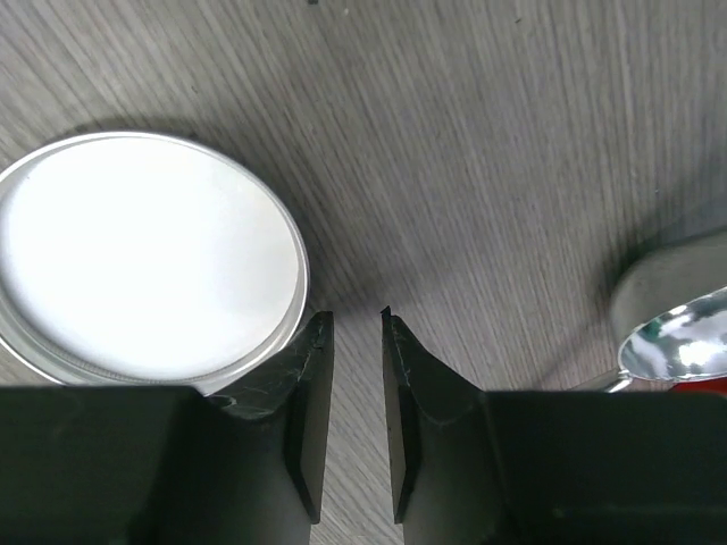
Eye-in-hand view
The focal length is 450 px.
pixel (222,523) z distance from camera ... 4 cm
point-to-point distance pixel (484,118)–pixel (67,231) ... 12 cm
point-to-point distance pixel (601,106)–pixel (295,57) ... 10 cm
